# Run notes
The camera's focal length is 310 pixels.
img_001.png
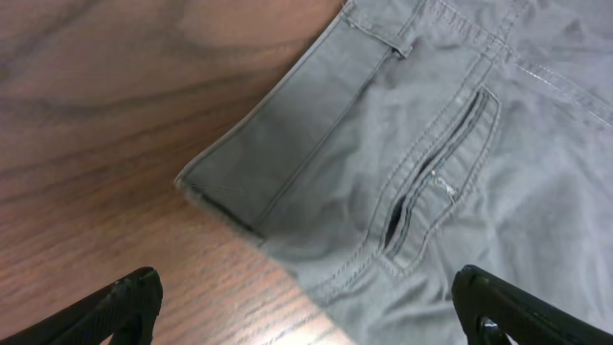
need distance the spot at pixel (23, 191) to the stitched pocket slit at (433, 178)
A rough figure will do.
Roughly 22 centimeters.

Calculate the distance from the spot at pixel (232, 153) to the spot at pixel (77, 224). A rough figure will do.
Roughly 8 centimeters.

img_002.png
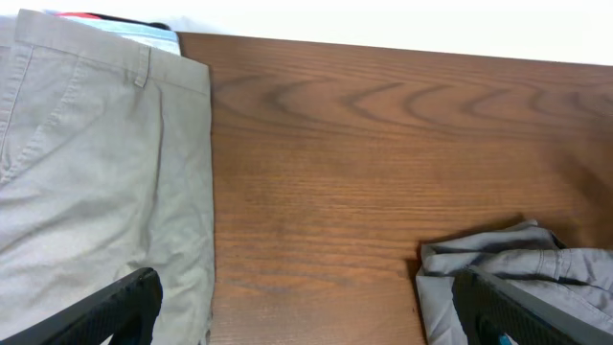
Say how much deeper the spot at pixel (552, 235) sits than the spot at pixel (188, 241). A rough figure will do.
Roughly 10 centimeters.

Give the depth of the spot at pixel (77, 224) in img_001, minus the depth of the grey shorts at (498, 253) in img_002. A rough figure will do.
-26 centimeters.

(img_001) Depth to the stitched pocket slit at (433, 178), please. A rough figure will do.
Roughly 19 centimeters.

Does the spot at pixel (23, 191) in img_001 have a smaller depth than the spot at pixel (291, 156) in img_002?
Yes.

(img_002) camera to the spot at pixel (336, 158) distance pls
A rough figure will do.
Roughly 42 centimeters.

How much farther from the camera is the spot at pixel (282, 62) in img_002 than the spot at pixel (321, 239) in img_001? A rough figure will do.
28 centimeters.

